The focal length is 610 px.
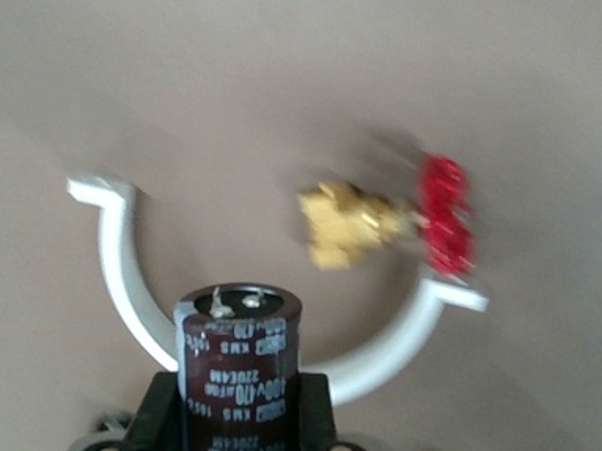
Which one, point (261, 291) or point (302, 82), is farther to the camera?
point (302, 82)

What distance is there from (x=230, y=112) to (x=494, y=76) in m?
0.123

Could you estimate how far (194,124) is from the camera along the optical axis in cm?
29.4

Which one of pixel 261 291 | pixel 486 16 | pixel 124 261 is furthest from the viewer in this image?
pixel 124 261

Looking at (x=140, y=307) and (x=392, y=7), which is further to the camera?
(x=140, y=307)

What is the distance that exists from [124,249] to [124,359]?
0.072m

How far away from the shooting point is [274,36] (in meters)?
0.279

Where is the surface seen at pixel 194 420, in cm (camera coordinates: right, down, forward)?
(-2.5, 4.5, 14.3)

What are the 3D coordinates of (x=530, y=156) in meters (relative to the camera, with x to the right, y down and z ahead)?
(0.105, -0.032, 0.281)

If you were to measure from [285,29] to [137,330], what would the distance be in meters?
0.163

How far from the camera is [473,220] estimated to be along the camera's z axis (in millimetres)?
293

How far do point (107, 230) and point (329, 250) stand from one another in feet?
0.348

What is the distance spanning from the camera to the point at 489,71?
273mm

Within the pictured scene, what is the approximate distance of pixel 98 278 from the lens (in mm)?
323

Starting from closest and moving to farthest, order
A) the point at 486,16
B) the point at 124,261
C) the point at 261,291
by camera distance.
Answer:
the point at 261,291
the point at 486,16
the point at 124,261

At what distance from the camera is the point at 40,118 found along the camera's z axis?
30.2cm

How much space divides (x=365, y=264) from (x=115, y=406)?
0.165 metres

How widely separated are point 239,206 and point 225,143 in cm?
3.2

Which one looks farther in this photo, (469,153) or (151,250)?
(151,250)

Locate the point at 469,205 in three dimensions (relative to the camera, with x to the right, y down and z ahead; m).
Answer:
(0.079, -0.010, 0.291)

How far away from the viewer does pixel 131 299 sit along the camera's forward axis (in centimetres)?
30.2

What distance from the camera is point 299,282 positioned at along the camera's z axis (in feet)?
1.018

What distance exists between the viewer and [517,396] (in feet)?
1.035
